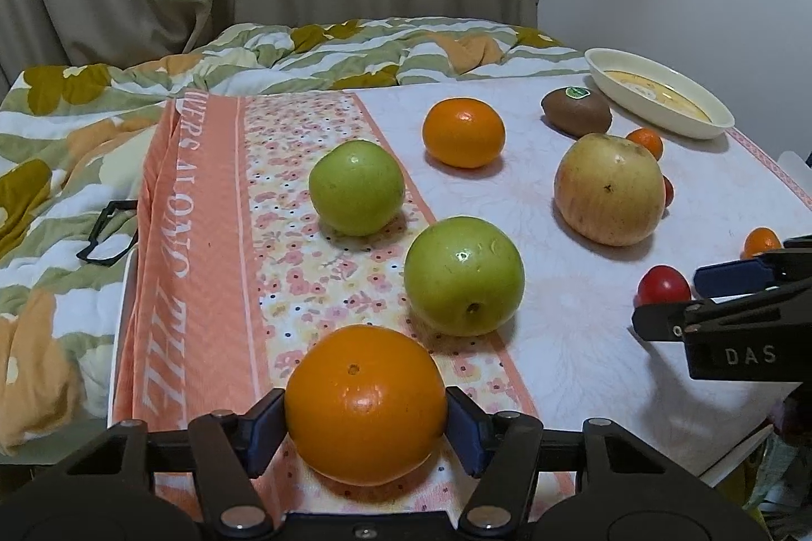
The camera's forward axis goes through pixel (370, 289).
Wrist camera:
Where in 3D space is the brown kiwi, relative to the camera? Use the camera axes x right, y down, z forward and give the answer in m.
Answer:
[0.172, -0.156, 0.282]
